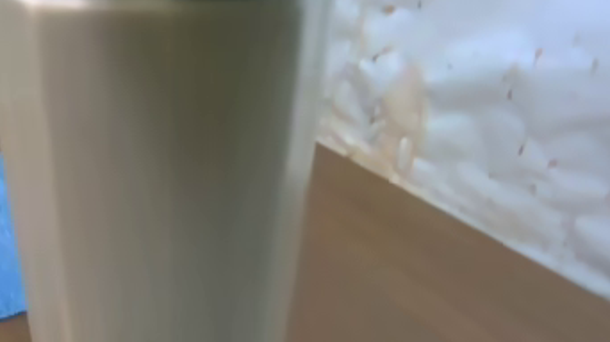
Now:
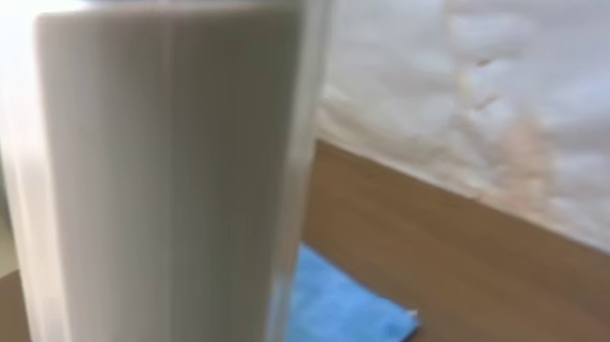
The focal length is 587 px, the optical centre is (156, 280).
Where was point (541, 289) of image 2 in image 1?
[391, 233]
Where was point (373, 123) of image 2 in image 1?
hidden
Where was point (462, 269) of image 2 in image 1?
[324, 205]
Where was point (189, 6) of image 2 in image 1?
moved
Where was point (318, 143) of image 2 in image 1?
hidden
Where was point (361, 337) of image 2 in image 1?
hidden
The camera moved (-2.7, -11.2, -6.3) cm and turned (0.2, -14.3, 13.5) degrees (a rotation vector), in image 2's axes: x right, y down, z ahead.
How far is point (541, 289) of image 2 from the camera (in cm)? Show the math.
Same point in image 1: (391, 233)
Lens distortion: small
Corrected for the turn = (391, 233) rotated by (-0.2, 14.3, -13.5) degrees = (561, 148)
Parallax in y = 148 − 289 = -141 px
Pixels from centre = 148 − 280 = -132 px
Depth = (focal length × move down − pixels from centre × move ahead) ÷ parallax = (587 × (-11.2) − (-132) × (-6.3)) ÷ (-141) = (-6574.4 − 831.6) ÷ (-141) = -7406 ÷ (-141) = 52.5 cm
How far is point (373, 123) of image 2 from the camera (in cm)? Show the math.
Same point in image 1: hidden, so can't triangulate
Depth ≈ 77.0 cm
